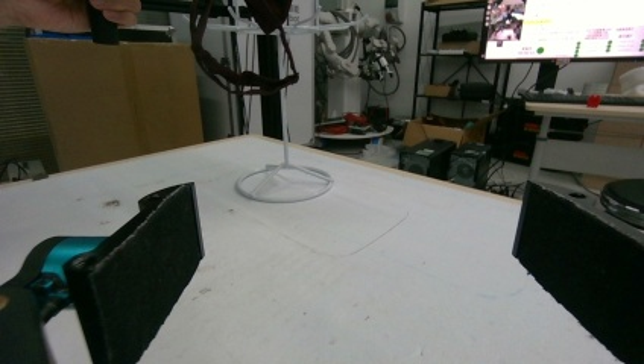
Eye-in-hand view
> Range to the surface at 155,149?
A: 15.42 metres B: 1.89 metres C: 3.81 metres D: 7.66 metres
B
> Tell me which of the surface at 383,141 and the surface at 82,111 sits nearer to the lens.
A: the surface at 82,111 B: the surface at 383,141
A
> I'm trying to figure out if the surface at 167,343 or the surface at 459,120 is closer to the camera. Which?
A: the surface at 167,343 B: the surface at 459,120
A
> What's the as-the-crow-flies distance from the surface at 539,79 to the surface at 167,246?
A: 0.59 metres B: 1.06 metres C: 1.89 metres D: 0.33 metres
C
